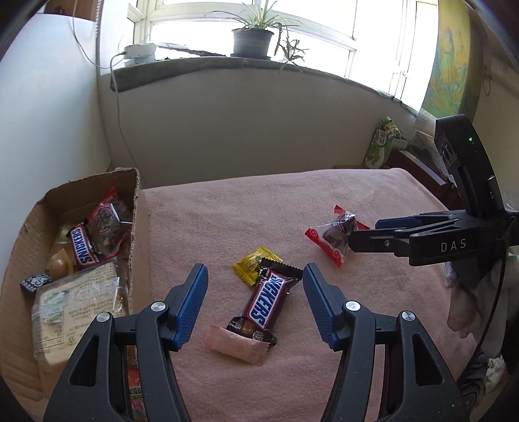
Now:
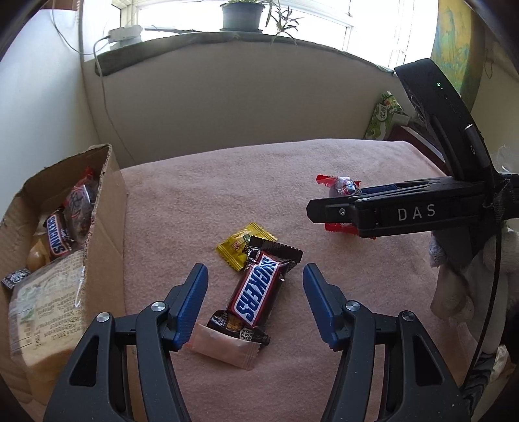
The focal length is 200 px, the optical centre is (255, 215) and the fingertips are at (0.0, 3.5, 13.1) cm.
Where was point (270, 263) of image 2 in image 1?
[278, 280]
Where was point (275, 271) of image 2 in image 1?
[281, 286]
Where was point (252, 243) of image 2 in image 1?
[263, 264]
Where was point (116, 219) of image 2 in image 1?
[144, 237]
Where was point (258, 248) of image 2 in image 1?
[267, 267]
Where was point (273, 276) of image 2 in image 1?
[280, 290]
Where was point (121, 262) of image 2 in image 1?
[148, 275]
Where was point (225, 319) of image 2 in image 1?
[241, 324]
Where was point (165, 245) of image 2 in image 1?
[187, 263]
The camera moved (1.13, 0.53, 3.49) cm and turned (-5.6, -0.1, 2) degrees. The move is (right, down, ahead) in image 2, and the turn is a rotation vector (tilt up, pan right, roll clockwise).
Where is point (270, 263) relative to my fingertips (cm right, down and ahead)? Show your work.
In image 1: (278, 280)
Lens distortion: small
Without the rotation = (278, 280) rotated by (5.6, 0.1, -2) degrees = (280, 258)
Parallax in x = 280 - 270 = 10 px
Pixels from centre = 280 - 255 = 25 px
Depth = (focal length * move right - pixels from centre * move ahead) / parallax = (200 * 1.13 - 25 * 3.49) / 10 = (226 - 87.25) / 10 = 138.75 / 10 = 13.9 cm
Right of the camera = (x - centre x) * depth / focal length = (270 - 255) * 13.9 / 200 = 1.0 cm
Down from the camera = (y - centre y) * depth / focal length = (263 - 215) * 13.9 / 200 = 3.3 cm
From the fingertips = (right, down, depth) - fingertips = (1.0, 3.3, 13.9) - (0.0, 3.5, 13.1) = (1.0, -0.2, 0.8) cm
Between the fingers? maybe
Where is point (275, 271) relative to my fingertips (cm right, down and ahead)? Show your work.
In image 1: (281, 286)
Lens distortion: small
Without the rotation = (281, 286) rotated by (5.6, 0.1, -2) degrees = (283, 264)
Parallax in x = 283 - 275 = 8 px, too small to triangulate
Estimated depth ~ 13.3 cm
Right of the camera ~ 1.3 cm
Down from the camera ~ 3.9 cm
From the fingertips = (right, down, depth) - fingertips = (1.3, 3.9, 13.3) - (0.0, 3.5, 13.1) = (1.3, 0.4, 0.2) cm
Between the fingers? yes
